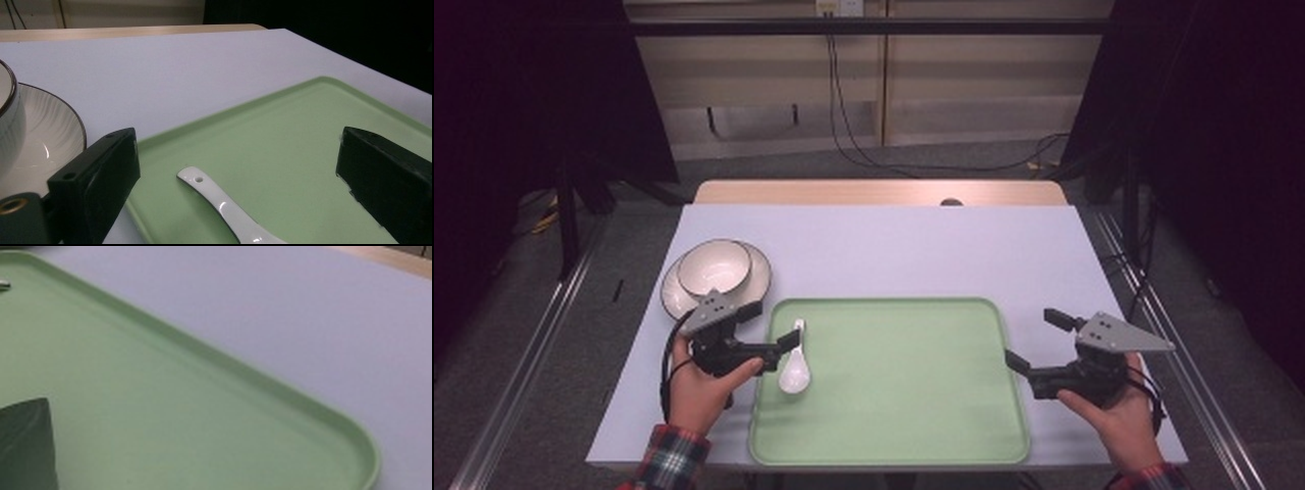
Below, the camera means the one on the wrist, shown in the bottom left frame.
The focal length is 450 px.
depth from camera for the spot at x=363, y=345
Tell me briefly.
About 0.311m.
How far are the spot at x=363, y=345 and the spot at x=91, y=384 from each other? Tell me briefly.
The distance is about 0.185m.
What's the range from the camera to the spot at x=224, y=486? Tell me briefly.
Close to 0.207m.
